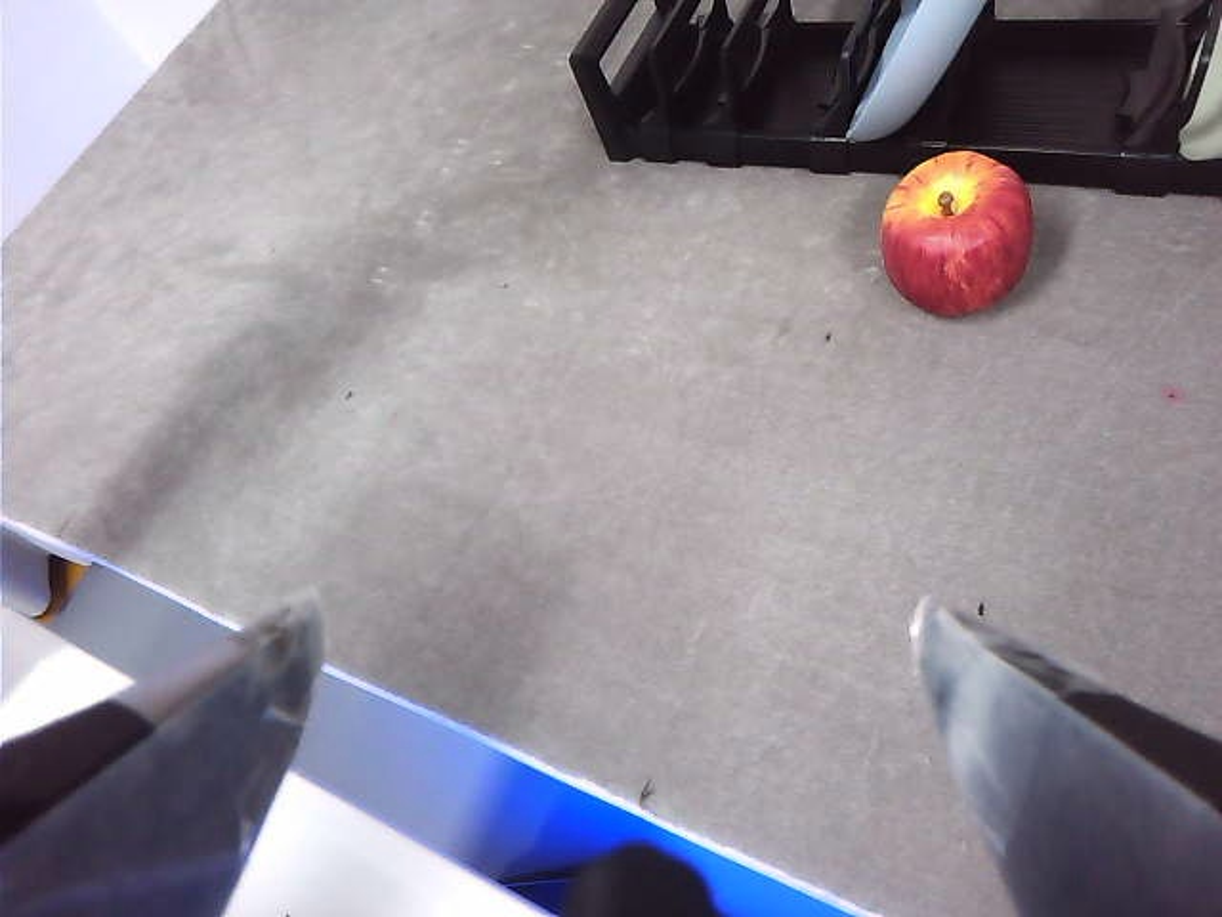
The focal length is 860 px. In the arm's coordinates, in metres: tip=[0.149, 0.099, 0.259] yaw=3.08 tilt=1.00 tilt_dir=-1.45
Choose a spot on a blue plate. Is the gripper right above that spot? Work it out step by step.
Blue plate: pixel (917, 65)
Spot straight below the gripper: (796, 881)
Offset right in the image ≈ 0.102 m
Offset up in the image ≈ 0.319 m
Image right, in the arm's axes = (cos(yaw), sin(yaw)) = (cos(3.08), sin(3.08)) = (-0.998, 0.062)
Image up, in the arm's axes = (-sin(yaw), cos(yaw)) = (-0.062, -0.998)
Move = offset right · image right + offset up · image up = 0.102 · (-0.998, 0.062) + 0.319 · (-0.062, -0.998) = (-0.122, -0.312) m
Target = tip + move = (0.149, 0.099) + (-0.122, -0.312) = (0.027, -0.213) m
Distance to move = √((-0.122)² + (-0.312)²) = 0.335 m
Lined up (within 0.02 m)? 0.335 ≥ 0.02, so no
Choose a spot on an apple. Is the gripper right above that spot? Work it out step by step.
Apple: pixel (955, 230)
Spot straight below the gripper: (796, 881)
Offset right in the image ≈ 0.107 m
Offset up in the image ≈ 0.252 m
Image right, in the arm's axes = (cos(yaw), sin(yaw)) = (cos(3.08), sin(3.08)) = (-0.998, 0.062)
Image up, in the arm's axes = (-sin(yaw), cos(yaw)) = (-0.062, -0.998)
Move = offset right · image right + offset up · image up = 0.107 · (-0.998, 0.062) + 0.252 · (-0.062, -0.998) = (-0.122, -0.245) m
Target = tip + move = (0.149, 0.099) + (-0.122, -0.245) = (0.027, -0.146) m
Distance to move = √((-0.122)² + (-0.245)²) = 0.274 m
Lined up (within 0.02 m)? 0.274 ≥ 0.02, so no
